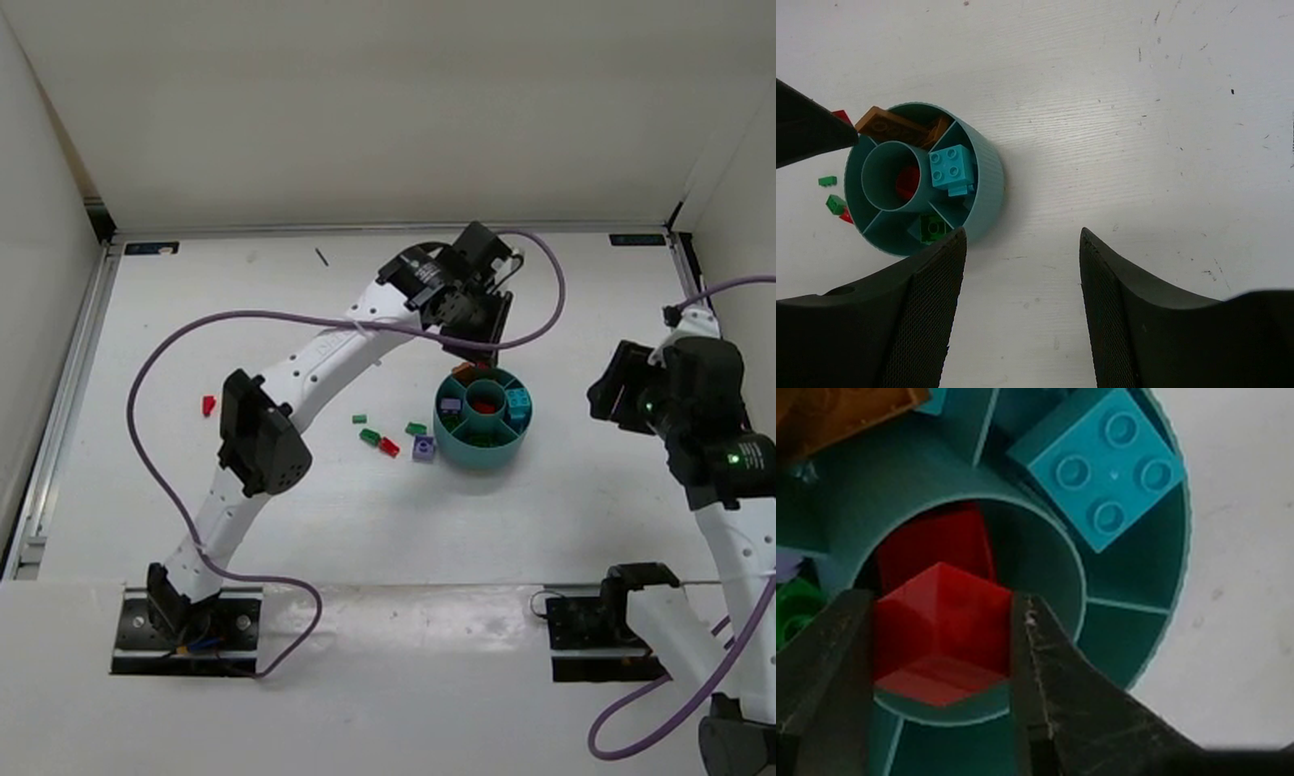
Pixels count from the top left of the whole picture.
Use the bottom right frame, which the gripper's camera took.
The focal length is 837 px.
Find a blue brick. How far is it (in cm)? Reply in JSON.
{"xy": [1102, 467], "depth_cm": 21.0}
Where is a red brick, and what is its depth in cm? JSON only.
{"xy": [944, 632], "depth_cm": 13.9}
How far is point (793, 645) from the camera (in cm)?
11.4
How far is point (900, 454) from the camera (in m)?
0.224
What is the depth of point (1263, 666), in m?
0.398
